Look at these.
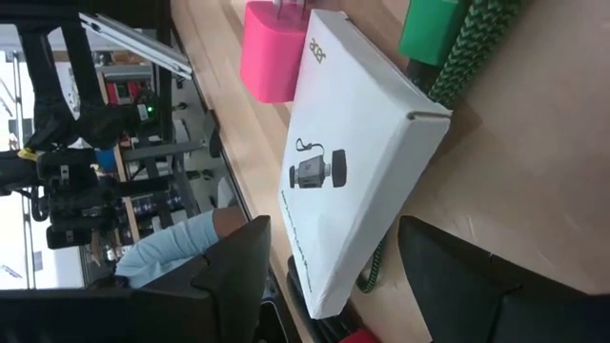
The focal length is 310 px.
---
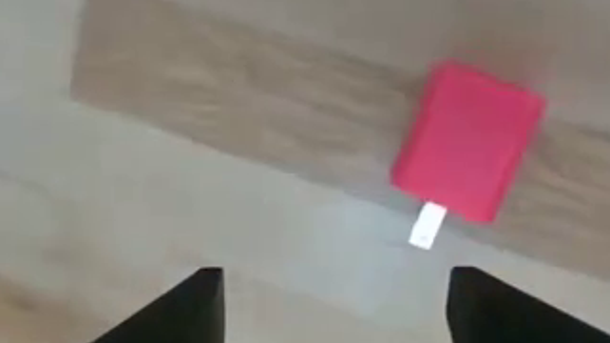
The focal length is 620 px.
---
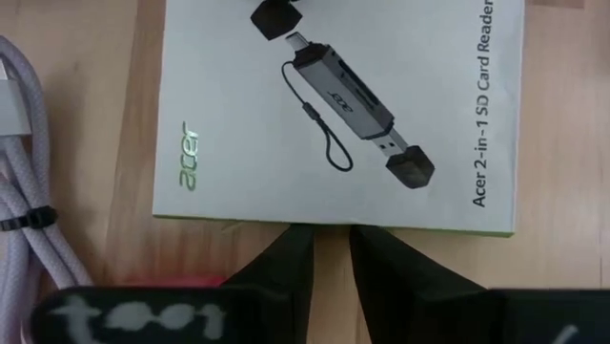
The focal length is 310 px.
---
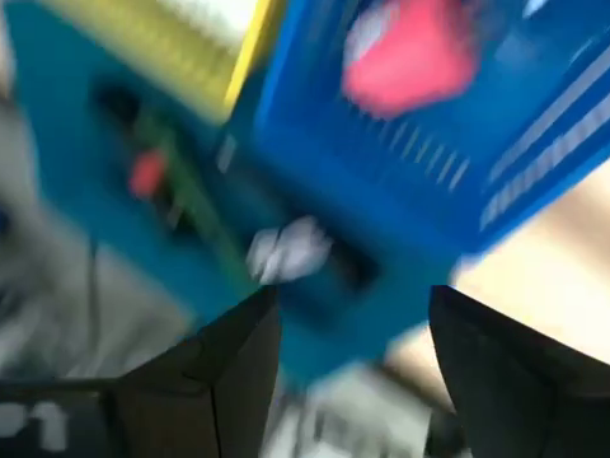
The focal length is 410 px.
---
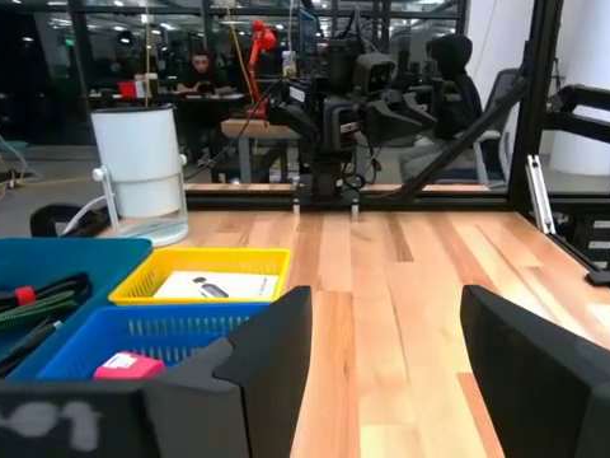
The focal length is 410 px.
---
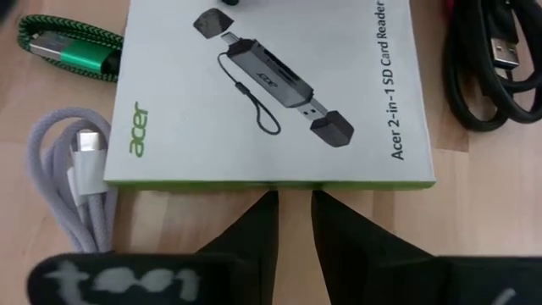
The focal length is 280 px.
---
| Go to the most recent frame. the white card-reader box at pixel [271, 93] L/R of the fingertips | Left |
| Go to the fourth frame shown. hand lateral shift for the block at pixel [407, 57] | Right by 2.3 cm |
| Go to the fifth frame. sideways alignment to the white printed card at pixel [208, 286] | Left by 16.1 cm |
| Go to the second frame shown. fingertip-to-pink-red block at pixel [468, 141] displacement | Right by 4.2 cm, then up by 0.7 cm, then forward by 7.6 cm |
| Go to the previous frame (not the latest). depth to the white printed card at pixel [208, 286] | 42.7 cm |
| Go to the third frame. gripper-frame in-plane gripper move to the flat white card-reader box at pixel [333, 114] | Left by 0.2 cm, then up by 4.0 cm |
